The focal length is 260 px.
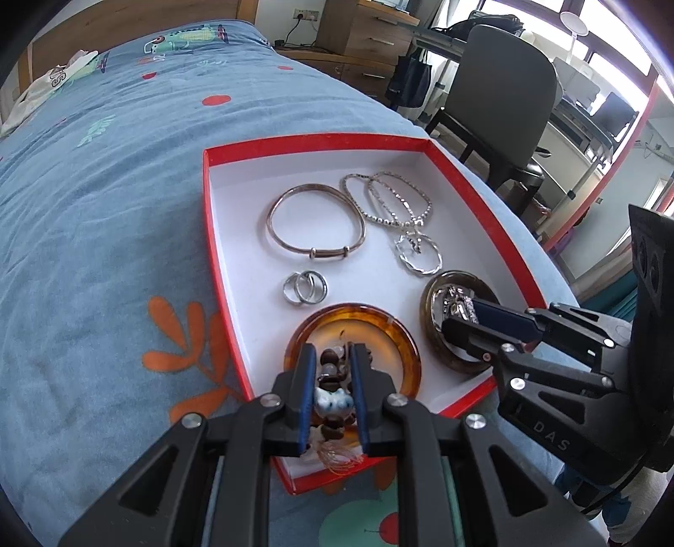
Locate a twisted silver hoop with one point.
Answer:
[419,255]

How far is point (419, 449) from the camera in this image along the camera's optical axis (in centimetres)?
5.5

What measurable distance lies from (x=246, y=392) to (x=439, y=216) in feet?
0.69

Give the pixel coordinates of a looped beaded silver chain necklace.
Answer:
(389, 202)

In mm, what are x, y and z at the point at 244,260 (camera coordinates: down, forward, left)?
(-15, 156, 56)

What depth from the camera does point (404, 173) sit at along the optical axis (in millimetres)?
234

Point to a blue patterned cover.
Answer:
(106, 202)

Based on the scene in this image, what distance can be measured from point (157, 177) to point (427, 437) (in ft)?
0.83

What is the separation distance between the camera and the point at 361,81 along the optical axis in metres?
1.27

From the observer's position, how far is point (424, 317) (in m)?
0.16

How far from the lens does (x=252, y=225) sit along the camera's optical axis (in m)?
0.17

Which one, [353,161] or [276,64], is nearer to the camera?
[353,161]

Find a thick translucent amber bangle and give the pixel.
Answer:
(403, 349)

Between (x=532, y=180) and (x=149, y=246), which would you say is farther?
(x=532, y=180)

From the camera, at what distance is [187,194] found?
171 mm

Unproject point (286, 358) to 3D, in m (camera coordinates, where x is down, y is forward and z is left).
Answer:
(0.039, 0.127, 0.024)

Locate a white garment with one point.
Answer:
(45, 91)

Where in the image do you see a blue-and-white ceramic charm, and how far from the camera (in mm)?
[332, 398], 96 mm

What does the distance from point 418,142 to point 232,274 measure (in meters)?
0.20

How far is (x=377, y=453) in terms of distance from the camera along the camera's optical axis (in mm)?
64

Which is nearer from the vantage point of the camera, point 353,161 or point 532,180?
point 353,161

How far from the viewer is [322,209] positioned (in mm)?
190

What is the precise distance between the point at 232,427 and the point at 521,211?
54.00 inches
